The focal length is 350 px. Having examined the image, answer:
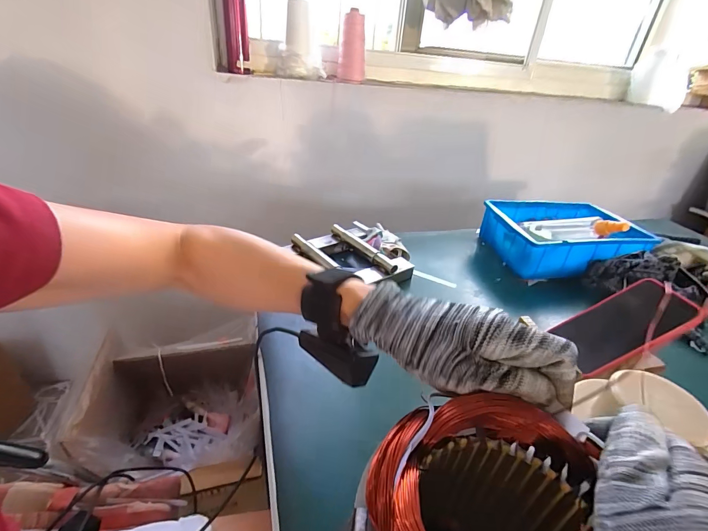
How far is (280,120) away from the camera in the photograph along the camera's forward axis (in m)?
0.98

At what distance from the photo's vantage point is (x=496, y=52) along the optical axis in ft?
3.68

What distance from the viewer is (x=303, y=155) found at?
3.266ft

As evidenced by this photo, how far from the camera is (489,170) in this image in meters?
1.16

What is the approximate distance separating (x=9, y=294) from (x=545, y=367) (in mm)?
322

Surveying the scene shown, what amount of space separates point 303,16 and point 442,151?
1.734 ft

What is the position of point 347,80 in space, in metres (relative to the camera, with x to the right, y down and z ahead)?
(-0.017, -0.486, 0.926)

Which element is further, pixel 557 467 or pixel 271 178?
pixel 271 178

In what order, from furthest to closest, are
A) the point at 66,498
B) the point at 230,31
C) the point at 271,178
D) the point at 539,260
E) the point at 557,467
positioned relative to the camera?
the point at 271,178 → the point at 230,31 → the point at 539,260 → the point at 66,498 → the point at 557,467

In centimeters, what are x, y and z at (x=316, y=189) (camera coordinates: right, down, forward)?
(-10.8, -22.2, 102.7)

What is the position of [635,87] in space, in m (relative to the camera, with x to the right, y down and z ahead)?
(0.969, -0.611, 1.215)

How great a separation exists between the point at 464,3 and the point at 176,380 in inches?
49.33

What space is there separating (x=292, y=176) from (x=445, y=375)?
2.854ft

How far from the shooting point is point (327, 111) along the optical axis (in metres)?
0.95

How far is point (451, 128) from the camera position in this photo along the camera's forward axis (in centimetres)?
107.4

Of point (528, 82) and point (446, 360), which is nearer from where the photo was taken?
point (446, 360)

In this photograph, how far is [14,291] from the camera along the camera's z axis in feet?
0.70

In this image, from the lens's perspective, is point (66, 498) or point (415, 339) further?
point (66, 498)

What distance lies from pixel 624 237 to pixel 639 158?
85.2cm

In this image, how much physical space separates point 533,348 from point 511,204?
0.66 meters

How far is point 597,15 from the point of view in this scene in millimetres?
1181

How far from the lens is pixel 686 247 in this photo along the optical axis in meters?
0.71

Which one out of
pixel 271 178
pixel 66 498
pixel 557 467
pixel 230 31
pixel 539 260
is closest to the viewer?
pixel 557 467
